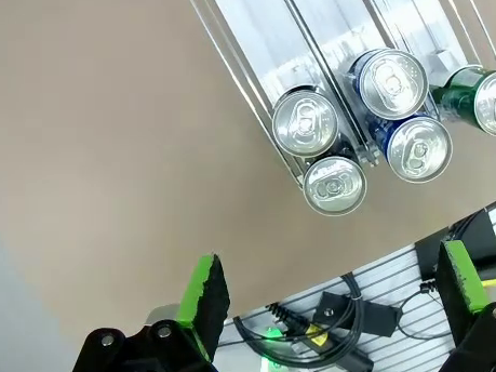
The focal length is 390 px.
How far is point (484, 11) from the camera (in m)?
0.392
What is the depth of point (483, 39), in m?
0.400
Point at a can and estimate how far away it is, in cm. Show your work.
Position in the image: (389, 77)
Edges: (372, 51), (412, 114)
Size in the image = sqrt((412 - 372)**2 + (114 - 51)**2) = 75 px
Physical size ~ 5.5 cm
Depth = focal length * physical size / size in the image = 390 * 5.5 / 75 = 28.6 cm
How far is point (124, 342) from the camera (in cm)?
9.3
